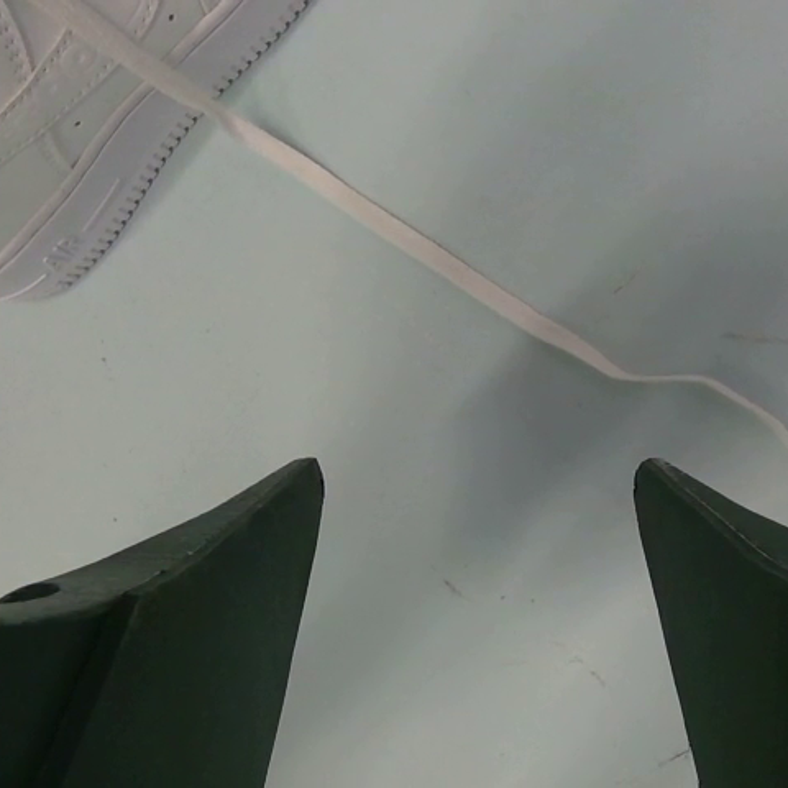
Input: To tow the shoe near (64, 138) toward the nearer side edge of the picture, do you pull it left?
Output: yes
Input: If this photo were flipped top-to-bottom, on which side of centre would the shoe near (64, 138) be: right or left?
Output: left
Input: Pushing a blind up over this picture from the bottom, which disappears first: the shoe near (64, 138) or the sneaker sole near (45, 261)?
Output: the sneaker sole
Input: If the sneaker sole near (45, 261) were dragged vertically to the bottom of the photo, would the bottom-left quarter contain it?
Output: yes
